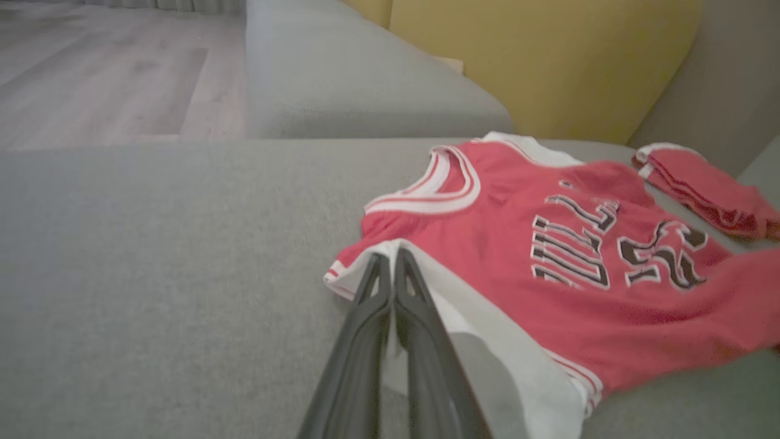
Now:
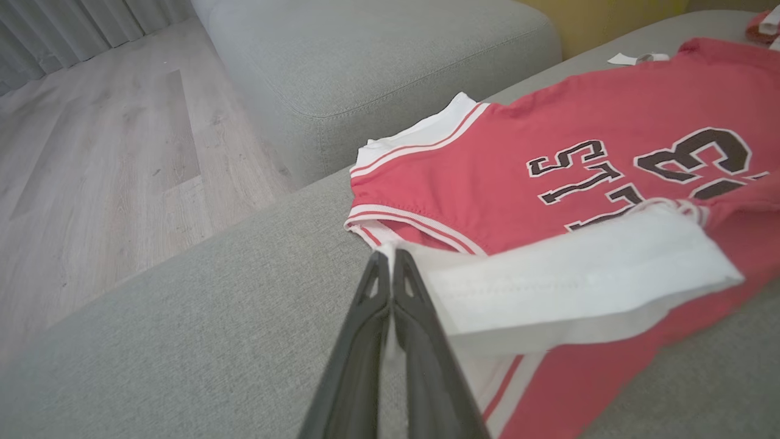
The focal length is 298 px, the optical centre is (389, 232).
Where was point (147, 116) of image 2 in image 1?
[157, 71]
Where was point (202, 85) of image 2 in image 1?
[221, 68]
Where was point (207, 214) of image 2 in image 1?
hidden
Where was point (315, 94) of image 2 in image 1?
[296, 90]
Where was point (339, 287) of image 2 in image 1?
[211, 187]
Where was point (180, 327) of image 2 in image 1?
[70, 175]
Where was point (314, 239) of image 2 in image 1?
[217, 159]
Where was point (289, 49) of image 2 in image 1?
[295, 55]
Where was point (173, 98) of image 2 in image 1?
[189, 67]
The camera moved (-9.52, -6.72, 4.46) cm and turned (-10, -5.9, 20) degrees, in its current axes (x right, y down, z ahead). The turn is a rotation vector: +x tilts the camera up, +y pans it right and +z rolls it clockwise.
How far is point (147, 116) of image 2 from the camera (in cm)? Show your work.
Same point in image 1: (157, 71)
Lens distortion: too large to triangulate
Depth by eye ~ 136.2 cm
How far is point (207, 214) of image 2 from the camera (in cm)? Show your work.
Same point in image 1: hidden, so can't triangulate
Depth by eye ~ 84.8 cm
